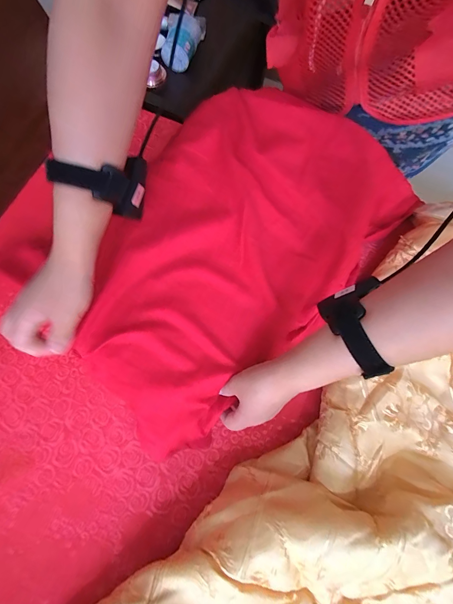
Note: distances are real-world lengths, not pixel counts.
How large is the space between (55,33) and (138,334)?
0.973ft

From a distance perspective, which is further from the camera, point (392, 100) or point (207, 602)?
point (392, 100)

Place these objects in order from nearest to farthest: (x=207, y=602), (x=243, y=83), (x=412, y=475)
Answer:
(x=207, y=602), (x=412, y=475), (x=243, y=83)

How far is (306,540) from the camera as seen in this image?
331 millimetres

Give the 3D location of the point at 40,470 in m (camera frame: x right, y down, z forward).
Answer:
(-0.259, 0.229, 0.414)

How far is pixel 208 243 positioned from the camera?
0.393m

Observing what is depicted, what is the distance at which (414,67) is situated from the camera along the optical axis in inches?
15.25

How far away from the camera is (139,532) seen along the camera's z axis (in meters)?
0.412

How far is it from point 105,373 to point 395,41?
1.788 feet

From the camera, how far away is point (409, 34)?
32.7 cm

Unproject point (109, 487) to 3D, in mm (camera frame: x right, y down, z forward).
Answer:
(-163, 253, 419)

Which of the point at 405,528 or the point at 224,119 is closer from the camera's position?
the point at 405,528

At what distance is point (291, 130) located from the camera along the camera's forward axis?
0.429 meters

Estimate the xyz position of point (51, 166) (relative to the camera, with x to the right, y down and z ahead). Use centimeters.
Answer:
(-16.1, -12.5, 25.2)

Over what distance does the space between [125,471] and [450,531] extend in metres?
0.396

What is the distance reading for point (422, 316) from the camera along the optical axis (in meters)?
0.227

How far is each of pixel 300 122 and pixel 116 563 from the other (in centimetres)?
66.6

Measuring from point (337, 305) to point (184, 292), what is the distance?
185 mm

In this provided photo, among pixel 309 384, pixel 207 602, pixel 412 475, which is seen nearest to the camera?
pixel 309 384

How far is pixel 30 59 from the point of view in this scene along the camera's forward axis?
1.463 ft

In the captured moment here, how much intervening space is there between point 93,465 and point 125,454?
0.147ft

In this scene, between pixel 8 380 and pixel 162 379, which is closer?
pixel 162 379

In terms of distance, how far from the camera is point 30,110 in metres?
0.469
